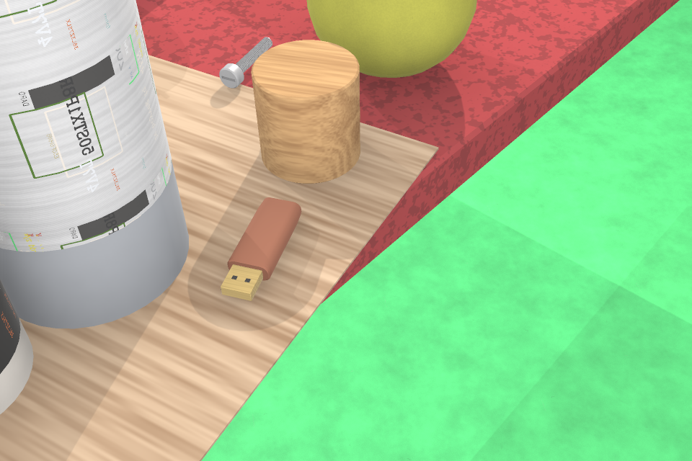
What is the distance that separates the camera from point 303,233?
31.5 cm

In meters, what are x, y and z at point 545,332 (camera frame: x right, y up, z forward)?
(0.322, -0.165, 1.262)

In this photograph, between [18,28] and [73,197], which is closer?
[18,28]

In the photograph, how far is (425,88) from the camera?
0.389 meters

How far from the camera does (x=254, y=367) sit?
0.268 metres

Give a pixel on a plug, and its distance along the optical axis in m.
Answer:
(260, 247), 0.298 m

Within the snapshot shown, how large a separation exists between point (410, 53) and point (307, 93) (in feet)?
0.242

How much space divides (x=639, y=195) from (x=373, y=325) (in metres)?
0.601

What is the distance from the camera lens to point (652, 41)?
1.890 m

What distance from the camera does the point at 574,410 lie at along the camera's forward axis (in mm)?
1157

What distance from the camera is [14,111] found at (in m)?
0.217

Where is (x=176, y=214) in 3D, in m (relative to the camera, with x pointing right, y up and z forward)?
(-0.063, 0.006, 0.290)

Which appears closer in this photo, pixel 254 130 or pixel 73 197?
pixel 73 197

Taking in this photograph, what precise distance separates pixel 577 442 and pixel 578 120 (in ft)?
2.582

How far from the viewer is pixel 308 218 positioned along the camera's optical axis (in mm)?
321

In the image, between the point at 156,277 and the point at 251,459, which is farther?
the point at 251,459

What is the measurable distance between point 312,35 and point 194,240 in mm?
165

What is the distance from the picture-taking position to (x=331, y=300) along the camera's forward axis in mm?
1321
